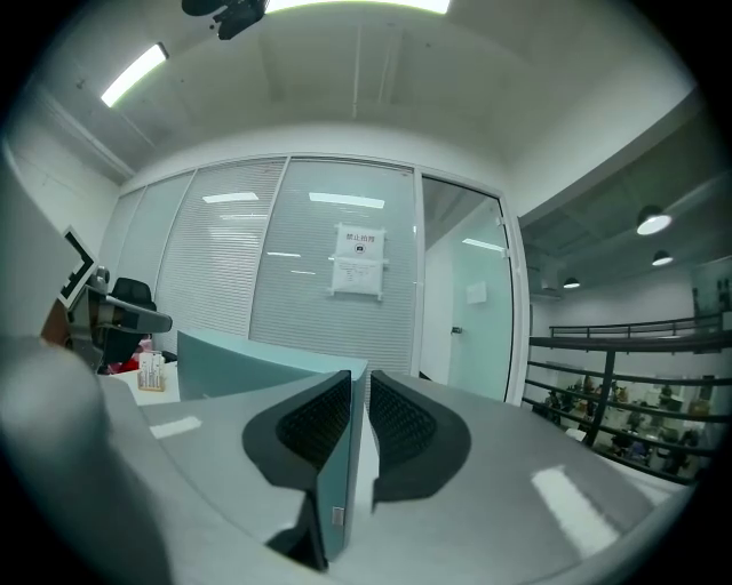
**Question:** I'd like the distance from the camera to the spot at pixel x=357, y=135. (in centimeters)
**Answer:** 127.3 centimeters.

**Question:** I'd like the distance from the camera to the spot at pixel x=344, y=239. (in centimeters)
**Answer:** 111.5 centimeters.

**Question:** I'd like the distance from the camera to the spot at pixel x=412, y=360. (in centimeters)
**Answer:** 102.3 centimeters.

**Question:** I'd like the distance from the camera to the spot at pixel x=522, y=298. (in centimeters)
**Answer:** 113.1 centimeters.

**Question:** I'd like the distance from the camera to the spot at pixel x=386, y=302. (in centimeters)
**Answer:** 108.9 centimeters.

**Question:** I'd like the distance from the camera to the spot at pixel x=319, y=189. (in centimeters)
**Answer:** 116.9 centimeters.

